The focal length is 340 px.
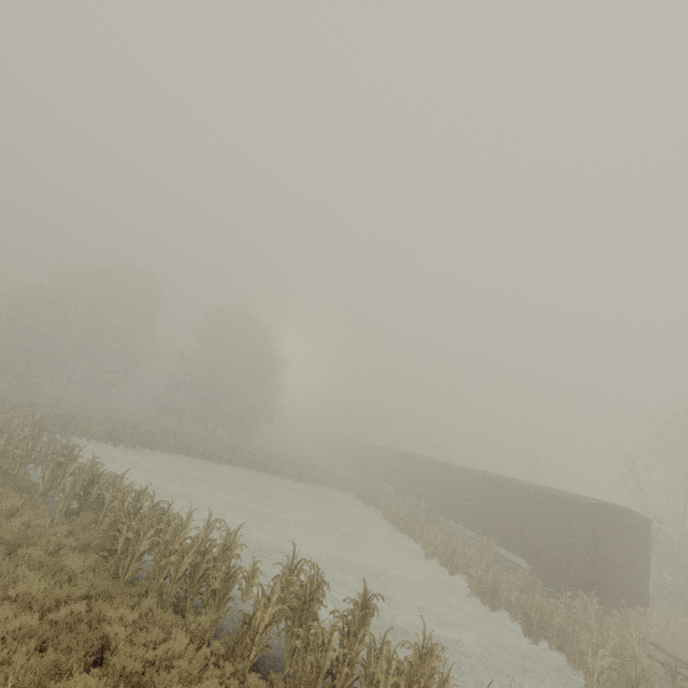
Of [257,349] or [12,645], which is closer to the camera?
[12,645]

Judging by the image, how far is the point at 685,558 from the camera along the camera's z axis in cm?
1973

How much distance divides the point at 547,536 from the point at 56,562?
772 inches

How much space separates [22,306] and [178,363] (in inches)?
690

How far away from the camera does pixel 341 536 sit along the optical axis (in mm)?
20906

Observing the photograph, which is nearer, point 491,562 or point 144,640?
point 144,640

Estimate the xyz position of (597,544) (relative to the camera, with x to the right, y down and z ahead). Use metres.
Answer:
(11.17, 8.85, 15.18)

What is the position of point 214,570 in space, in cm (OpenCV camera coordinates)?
(-370, 647, 983)

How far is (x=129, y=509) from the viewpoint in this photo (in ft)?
36.1

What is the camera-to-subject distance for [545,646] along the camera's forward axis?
13.2 m

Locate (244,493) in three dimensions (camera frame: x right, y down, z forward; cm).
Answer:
(-728, 1098, 2519)

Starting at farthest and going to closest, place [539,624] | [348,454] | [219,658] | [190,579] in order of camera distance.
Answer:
[348,454] > [539,624] > [190,579] > [219,658]

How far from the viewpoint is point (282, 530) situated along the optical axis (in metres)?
18.7

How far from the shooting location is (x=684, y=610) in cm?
1806

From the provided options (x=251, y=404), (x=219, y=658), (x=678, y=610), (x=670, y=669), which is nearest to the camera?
(x=219, y=658)

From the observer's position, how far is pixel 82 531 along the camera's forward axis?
35.8ft

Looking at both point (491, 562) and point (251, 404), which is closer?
point (491, 562)

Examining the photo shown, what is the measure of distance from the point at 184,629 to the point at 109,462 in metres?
19.3

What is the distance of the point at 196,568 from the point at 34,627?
3.41m

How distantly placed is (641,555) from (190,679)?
62.4 ft
